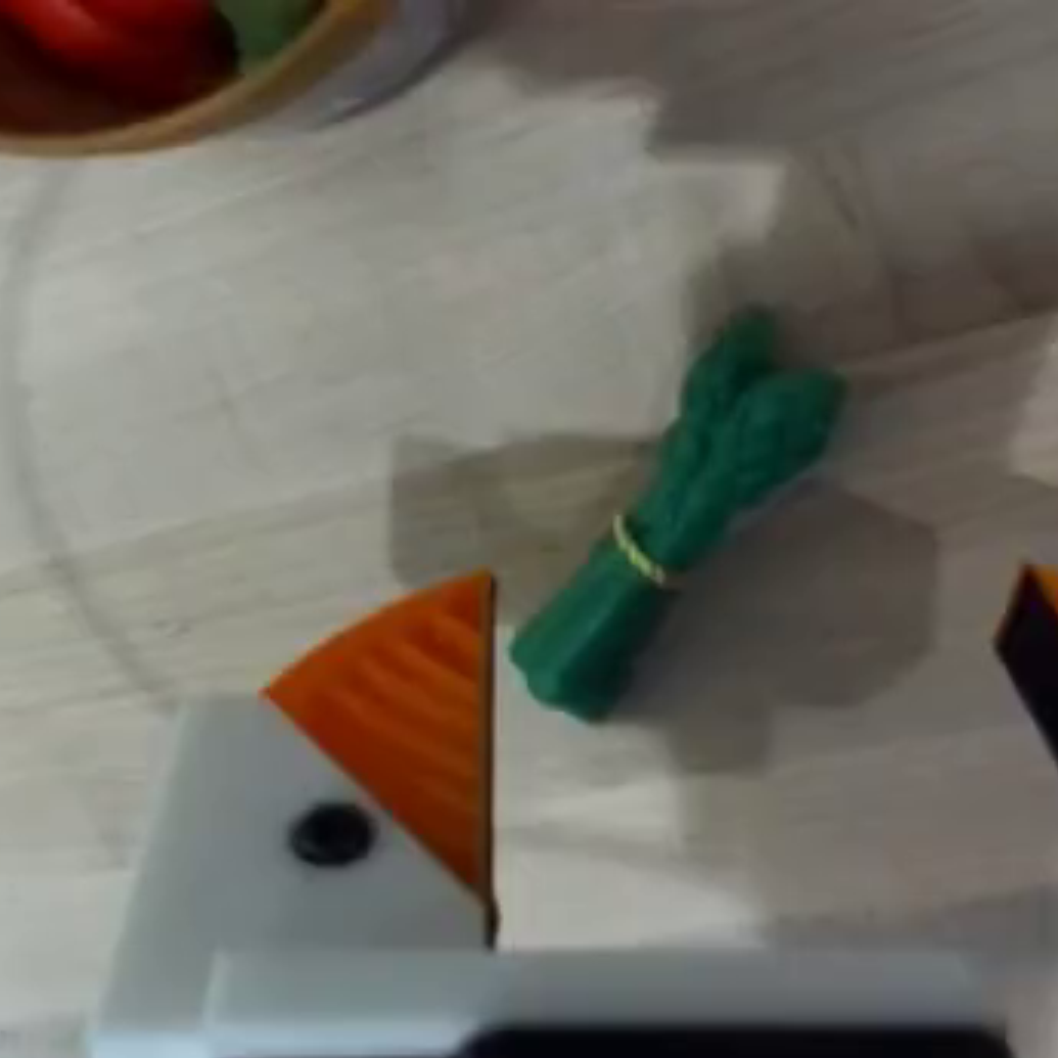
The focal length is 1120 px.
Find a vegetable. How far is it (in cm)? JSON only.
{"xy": [679, 513], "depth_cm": 23.7}
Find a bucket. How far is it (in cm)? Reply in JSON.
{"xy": [93, 62], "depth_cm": 20.8}
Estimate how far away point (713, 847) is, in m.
0.286
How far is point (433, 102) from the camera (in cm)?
24.3
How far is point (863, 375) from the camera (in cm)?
24.4
